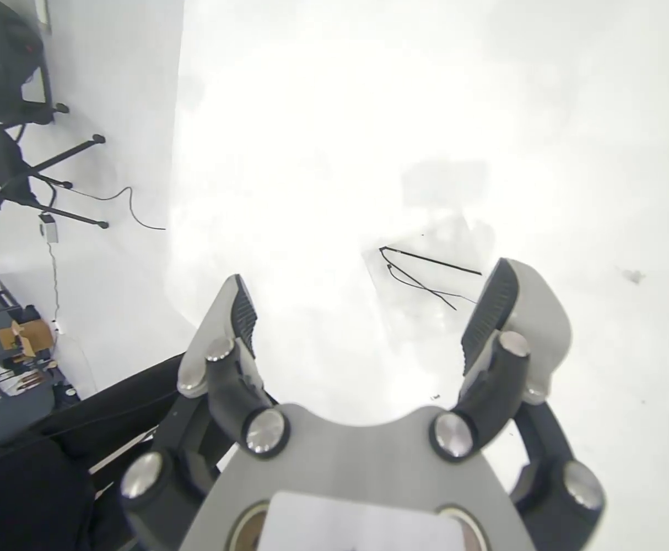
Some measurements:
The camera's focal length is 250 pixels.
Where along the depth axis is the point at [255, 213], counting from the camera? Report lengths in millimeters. 324 mm.
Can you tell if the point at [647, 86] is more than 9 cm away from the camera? Yes.
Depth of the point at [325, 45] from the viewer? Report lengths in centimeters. 21.6 cm.
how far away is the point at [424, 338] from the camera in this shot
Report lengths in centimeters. 25.6 cm.
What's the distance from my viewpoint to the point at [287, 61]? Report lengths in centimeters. 23.9 cm.
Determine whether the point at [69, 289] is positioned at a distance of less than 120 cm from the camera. No.
